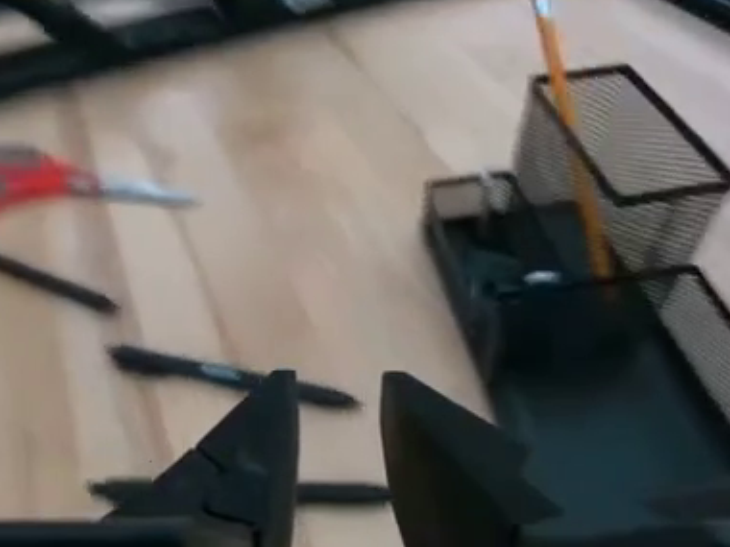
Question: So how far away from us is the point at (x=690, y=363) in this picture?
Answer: 33.4 centimeters

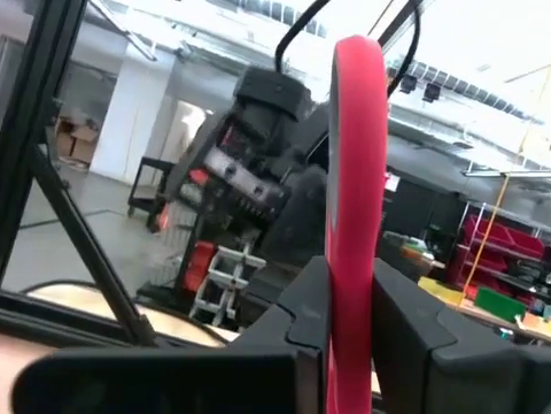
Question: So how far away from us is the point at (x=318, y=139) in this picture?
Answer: 26.5 centimeters

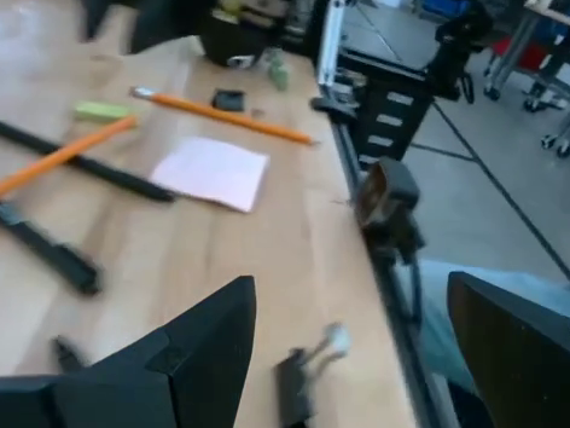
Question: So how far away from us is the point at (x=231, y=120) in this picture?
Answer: 39.1 centimeters

